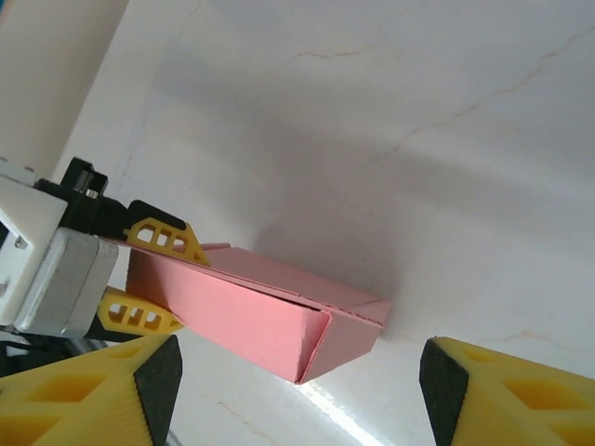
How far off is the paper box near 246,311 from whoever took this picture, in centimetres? It's about 19.8 centimetres away.
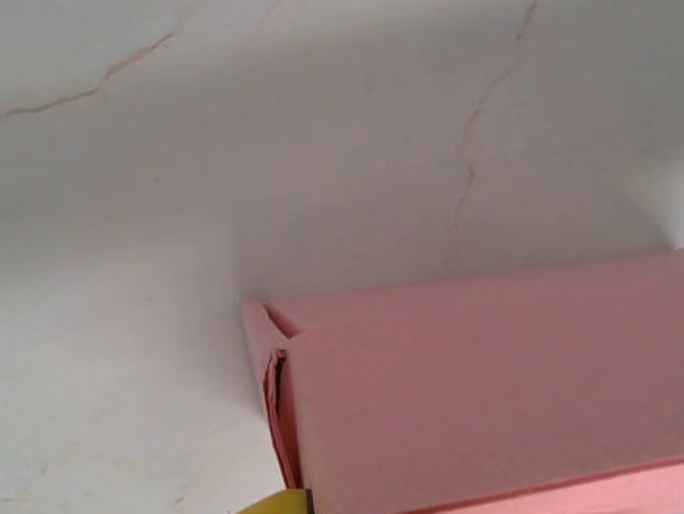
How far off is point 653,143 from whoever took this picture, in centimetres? It's about 22.8 centimetres away.
